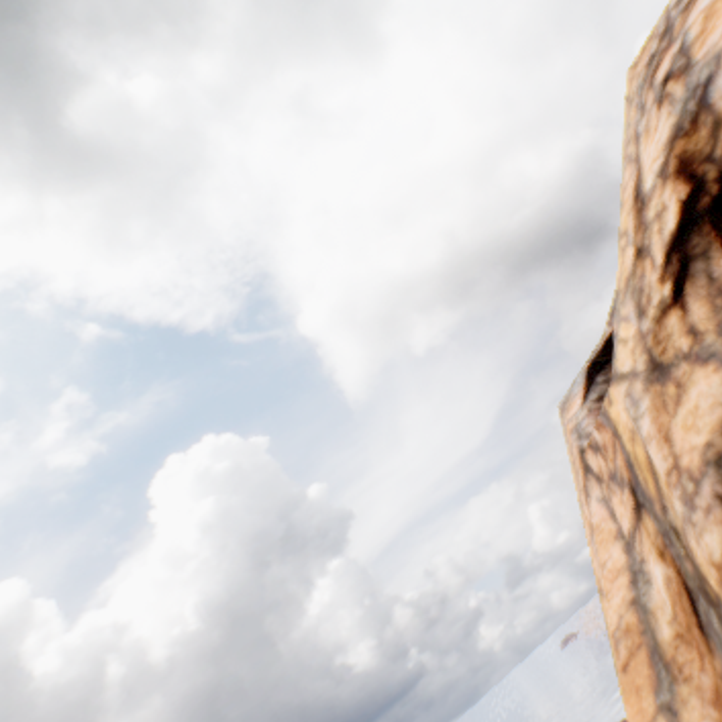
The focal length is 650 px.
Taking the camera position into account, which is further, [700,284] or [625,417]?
[625,417]

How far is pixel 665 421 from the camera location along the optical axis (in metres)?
4.78

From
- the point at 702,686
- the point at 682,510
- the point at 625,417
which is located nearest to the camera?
the point at 682,510

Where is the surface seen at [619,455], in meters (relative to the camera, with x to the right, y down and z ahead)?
(2.45, 0.85, 5.90)

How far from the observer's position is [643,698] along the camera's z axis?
215 inches

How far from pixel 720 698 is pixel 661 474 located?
5.26 ft

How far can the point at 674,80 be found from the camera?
17.3 ft

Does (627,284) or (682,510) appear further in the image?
(627,284)

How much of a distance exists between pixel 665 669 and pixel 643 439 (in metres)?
1.89

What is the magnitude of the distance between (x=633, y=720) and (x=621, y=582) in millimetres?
1127

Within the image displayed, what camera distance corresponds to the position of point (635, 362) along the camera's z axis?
5.31 meters

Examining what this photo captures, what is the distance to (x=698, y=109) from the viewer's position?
16.1 ft

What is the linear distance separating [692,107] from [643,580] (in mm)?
4081

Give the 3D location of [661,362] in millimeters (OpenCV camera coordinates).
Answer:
(2401, -6, 4924)

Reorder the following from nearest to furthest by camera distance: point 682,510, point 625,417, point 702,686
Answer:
1. point 682,510
2. point 702,686
3. point 625,417

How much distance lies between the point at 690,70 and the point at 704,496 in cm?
339

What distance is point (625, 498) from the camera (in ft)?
19.6

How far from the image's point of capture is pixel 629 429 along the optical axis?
17.9 ft

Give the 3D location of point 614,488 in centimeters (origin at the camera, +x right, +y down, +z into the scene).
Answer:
(254, 121, 623)

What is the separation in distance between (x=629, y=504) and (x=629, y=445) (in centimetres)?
68

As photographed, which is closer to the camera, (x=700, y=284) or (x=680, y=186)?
(x=700, y=284)

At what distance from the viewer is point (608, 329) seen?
32.7 feet

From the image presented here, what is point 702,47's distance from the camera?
16.3ft
